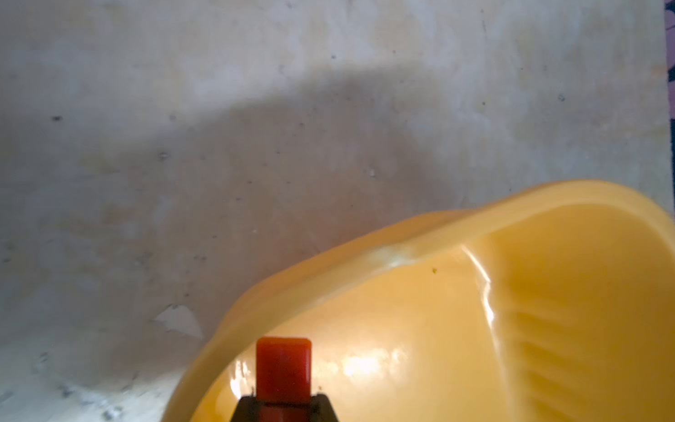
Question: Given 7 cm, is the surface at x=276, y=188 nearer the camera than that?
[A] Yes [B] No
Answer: B

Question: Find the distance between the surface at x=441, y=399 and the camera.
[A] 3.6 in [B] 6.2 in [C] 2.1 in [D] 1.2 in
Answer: B

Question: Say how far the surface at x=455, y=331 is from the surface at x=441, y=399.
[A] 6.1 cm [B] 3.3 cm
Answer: B

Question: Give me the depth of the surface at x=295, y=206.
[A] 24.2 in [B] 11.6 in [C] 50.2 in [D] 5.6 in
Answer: D

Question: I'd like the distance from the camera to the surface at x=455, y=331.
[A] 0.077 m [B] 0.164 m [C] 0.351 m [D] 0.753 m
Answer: B

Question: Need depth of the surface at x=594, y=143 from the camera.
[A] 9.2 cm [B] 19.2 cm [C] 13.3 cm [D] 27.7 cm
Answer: D

